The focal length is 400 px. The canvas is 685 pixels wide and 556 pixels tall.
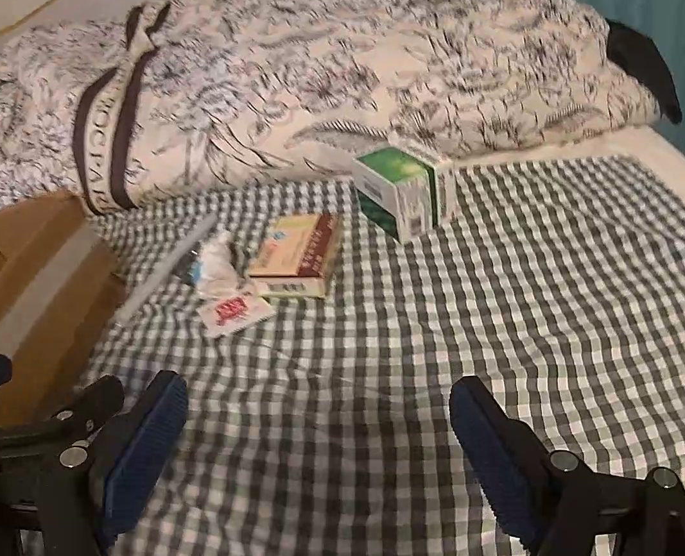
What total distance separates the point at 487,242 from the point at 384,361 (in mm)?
174

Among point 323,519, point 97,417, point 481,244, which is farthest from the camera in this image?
point 481,244

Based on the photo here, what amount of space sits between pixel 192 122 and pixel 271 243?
0.889 feet

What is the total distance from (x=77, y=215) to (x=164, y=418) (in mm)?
355

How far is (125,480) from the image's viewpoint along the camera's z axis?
0.219ft

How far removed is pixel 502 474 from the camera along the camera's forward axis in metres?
0.08

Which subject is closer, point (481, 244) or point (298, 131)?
point (481, 244)

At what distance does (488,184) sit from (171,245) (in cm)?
40.8

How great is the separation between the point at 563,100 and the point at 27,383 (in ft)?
2.43

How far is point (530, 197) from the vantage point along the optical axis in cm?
42.1

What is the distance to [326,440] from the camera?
0.26 m

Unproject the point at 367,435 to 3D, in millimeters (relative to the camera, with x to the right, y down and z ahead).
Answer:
(18, 109, 261)

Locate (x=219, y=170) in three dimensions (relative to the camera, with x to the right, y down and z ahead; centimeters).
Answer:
(-16.7, -14.7, 51.3)

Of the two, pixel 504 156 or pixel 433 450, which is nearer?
pixel 433 450

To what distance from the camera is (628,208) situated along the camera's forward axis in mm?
358

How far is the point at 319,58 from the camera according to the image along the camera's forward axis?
512 millimetres

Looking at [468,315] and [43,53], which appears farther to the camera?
[43,53]

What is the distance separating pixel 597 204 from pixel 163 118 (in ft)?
2.00

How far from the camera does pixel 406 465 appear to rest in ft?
0.79

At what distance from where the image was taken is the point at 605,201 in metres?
0.38

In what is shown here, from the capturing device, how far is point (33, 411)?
0.825ft

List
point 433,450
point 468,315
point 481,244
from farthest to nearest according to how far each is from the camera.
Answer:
point 481,244, point 468,315, point 433,450

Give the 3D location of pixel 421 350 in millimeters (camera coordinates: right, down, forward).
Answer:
(63, 58, 309)
